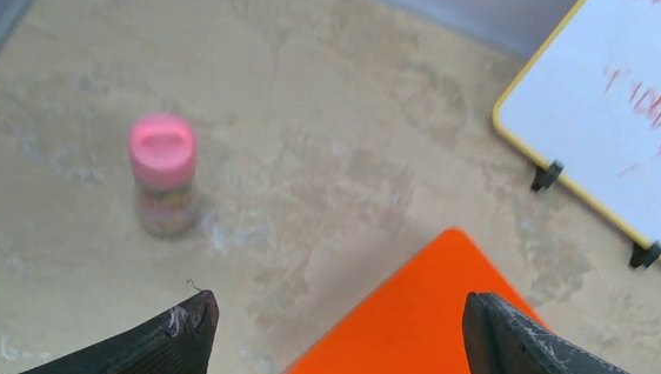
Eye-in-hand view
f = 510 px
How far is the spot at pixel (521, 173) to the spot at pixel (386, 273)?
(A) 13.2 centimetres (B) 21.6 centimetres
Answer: (B) 21.6 centimetres
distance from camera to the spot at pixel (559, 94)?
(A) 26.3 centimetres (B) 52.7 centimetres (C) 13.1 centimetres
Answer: (B) 52.7 centimetres
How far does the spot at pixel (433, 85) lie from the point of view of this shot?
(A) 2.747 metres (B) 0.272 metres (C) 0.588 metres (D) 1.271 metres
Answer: (C) 0.588 metres
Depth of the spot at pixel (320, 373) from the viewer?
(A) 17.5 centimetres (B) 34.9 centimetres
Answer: (B) 34.9 centimetres
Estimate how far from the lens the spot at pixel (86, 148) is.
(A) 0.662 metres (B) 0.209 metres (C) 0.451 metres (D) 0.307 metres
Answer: (C) 0.451 metres
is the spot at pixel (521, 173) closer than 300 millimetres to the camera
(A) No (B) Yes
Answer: (A) No
